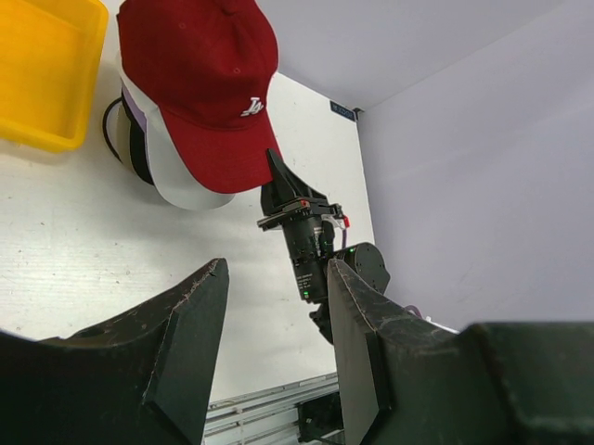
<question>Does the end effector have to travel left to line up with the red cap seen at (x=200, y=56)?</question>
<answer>Yep.</answer>
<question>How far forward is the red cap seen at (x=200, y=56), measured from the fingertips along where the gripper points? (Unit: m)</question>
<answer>0.289 m.</answer>
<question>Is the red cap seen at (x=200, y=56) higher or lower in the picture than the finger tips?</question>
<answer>Higher.</answer>
